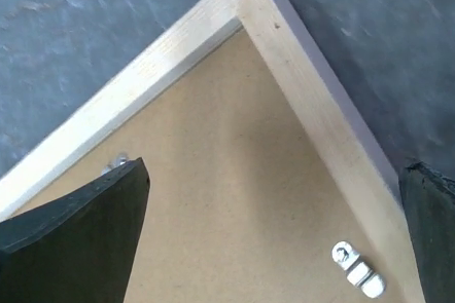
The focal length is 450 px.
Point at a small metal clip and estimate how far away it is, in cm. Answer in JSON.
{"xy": [364, 279], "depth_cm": 17.0}
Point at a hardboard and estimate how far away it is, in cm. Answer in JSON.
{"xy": [241, 297], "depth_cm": 19.5}
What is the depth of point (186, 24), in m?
0.19
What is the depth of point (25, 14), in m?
0.25
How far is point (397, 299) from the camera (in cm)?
16.6
